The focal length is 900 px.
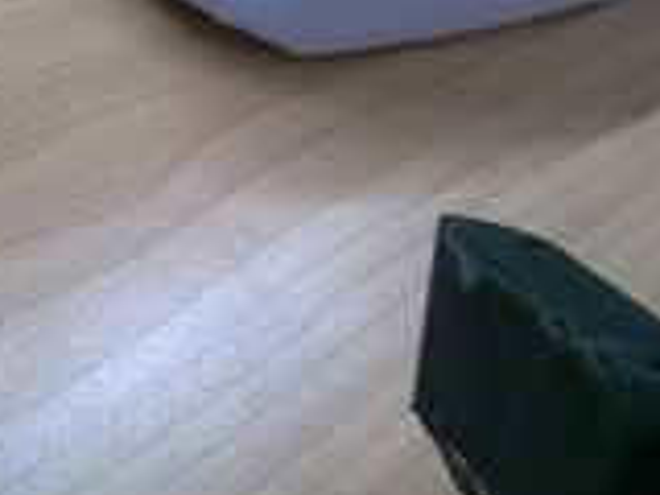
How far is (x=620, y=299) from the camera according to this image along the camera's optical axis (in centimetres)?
9.3

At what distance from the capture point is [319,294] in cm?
15.1

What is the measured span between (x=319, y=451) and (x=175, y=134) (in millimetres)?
61

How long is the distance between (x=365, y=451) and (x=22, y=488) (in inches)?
2.03

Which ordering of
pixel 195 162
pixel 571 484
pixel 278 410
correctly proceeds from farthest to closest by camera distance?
pixel 195 162 > pixel 278 410 > pixel 571 484

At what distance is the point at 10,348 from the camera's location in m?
0.12

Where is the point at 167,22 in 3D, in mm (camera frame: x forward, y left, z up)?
(174, 32, 44)

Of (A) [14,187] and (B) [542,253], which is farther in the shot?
(A) [14,187]

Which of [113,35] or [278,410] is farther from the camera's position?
[113,35]

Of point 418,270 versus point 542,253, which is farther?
point 418,270

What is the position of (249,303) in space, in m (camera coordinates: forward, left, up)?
(0.144, 0.013, -0.009)

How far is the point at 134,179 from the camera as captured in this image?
0.15 meters

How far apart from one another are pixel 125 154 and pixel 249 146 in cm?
2.3

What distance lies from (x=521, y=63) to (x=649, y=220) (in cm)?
4.2

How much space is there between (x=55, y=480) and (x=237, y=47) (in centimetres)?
9.5

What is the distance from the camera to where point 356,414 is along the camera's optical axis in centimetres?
14.0

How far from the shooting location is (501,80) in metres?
0.20

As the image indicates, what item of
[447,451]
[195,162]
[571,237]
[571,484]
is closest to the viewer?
[571,484]

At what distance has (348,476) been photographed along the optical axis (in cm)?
13.4

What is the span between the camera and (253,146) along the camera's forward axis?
164 millimetres

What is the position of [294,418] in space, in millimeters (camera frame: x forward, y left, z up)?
(136, 6, -26)

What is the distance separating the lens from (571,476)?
8.5 cm

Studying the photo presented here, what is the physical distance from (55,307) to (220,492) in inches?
1.45
